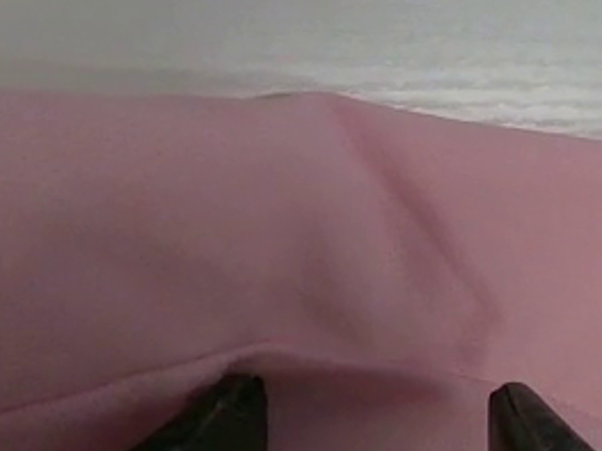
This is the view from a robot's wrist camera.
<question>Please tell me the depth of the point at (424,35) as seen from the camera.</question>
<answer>Around 157 mm</answer>
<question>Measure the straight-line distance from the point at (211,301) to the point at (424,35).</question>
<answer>Around 59 mm</answer>
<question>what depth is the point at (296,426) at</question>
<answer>Around 150 mm</answer>
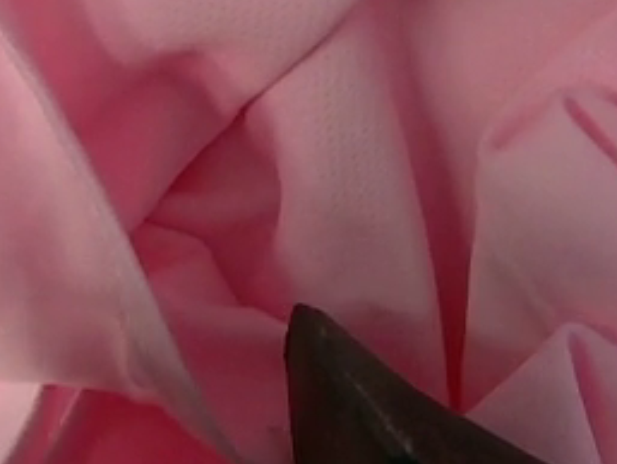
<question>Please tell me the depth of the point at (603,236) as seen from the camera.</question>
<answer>Around 143 mm</answer>
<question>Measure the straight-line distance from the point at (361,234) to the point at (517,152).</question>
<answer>Around 28 mm</answer>
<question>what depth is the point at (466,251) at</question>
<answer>Around 153 mm</answer>
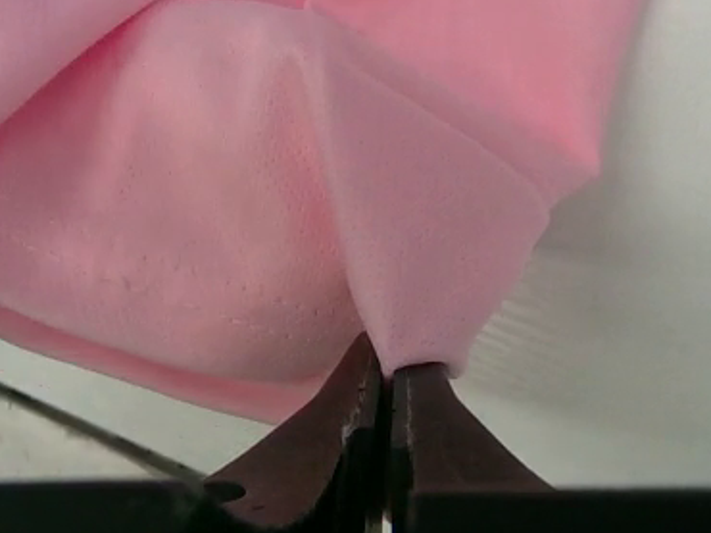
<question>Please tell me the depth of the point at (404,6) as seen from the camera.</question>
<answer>Around 247 mm</answer>
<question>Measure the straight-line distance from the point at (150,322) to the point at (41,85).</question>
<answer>Around 48 mm</answer>
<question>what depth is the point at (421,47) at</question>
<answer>Around 246 mm</answer>
